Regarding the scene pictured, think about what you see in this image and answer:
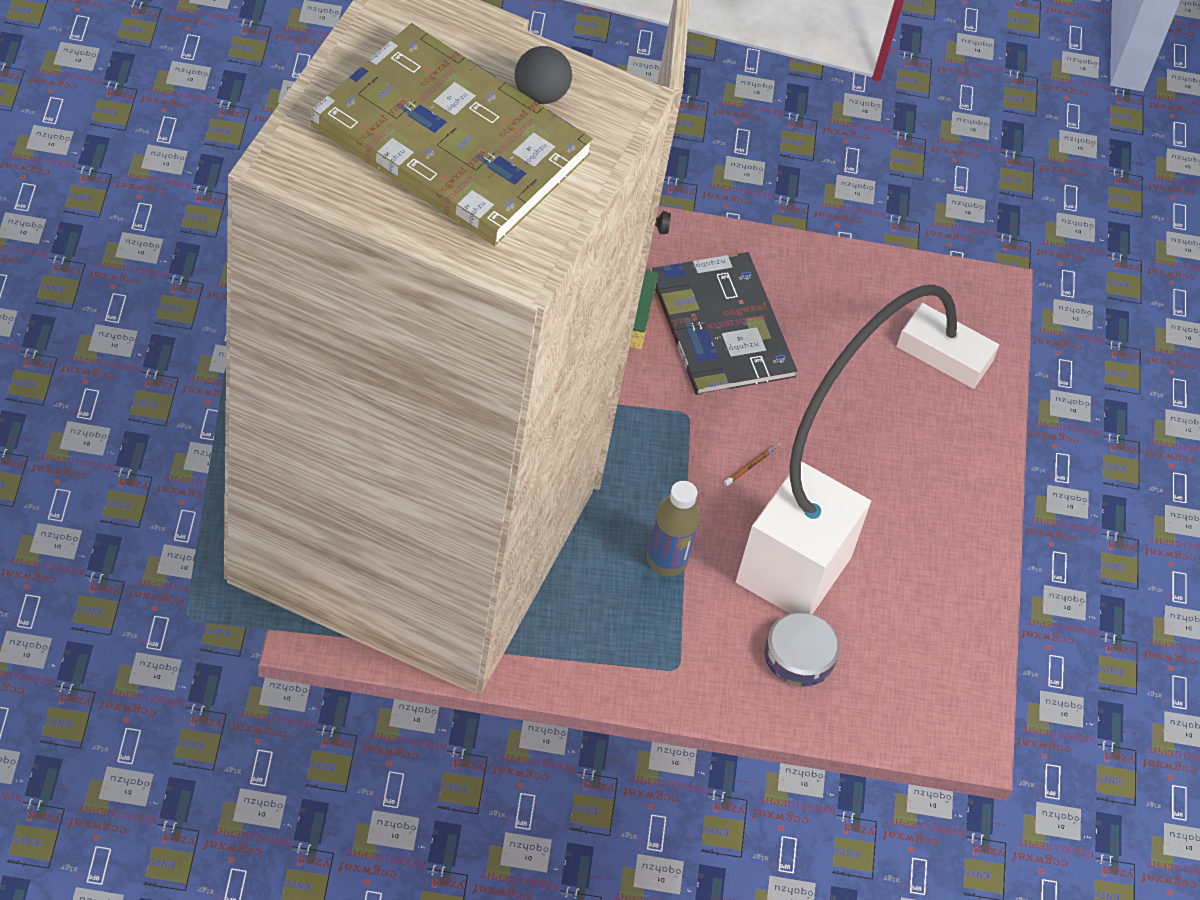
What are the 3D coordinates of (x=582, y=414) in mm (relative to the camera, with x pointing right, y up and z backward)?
(-19, 39, -3052)

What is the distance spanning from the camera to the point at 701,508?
336.6 centimetres

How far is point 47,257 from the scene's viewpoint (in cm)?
452.7

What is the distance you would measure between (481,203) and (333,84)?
0.711 feet

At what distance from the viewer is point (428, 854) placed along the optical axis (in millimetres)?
3996

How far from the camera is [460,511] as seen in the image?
2.908m

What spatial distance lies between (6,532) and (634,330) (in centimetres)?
124.1

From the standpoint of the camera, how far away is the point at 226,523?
313.5cm

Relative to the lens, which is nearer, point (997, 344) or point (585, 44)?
point (997, 344)

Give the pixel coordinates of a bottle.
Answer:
[674,530]

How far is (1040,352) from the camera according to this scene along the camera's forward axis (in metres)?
4.655

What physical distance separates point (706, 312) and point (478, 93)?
869mm

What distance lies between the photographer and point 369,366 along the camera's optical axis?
277.8 cm

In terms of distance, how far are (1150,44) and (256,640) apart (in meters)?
1.951

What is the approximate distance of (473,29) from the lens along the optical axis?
2.789 meters

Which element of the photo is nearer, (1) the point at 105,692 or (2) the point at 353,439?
(2) the point at 353,439

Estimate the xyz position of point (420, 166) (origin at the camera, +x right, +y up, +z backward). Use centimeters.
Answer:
(-17.1, 27.0, -264.7)

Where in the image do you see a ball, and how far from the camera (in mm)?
[543, 74], 2698 mm

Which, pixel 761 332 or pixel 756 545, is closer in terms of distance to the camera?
pixel 756 545
